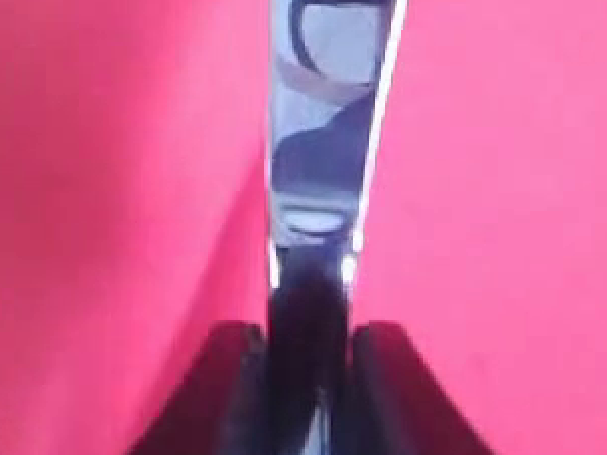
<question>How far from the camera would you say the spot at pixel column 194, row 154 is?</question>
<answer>156 mm</answer>
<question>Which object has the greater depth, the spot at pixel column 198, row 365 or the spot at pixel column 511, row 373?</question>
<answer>the spot at pixel column 511, row 373</answer>
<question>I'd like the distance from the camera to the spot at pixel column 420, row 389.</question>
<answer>101 mm</answer>
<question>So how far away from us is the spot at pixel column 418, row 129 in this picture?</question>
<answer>152 mm</answer>
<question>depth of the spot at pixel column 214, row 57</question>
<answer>152 mm</answer>
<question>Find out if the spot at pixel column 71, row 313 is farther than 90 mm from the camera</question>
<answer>yep</answer>
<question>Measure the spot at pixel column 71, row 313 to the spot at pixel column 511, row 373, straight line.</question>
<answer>71 mm</answer>
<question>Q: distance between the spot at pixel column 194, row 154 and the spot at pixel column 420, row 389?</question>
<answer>68 mm</answer>
